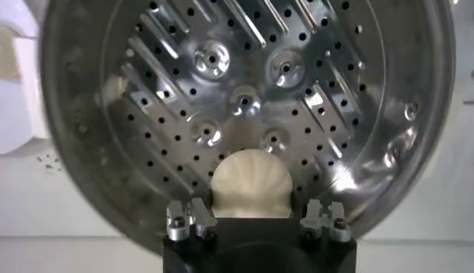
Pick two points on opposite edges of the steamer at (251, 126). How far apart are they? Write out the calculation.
Real size: about 29.8 cm
Edges: (49, 126), (441, 126)
Apparent size = 441 - 49 = 392 px
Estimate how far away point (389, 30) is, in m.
0.202
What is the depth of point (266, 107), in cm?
24.2
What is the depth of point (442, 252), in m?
0.470
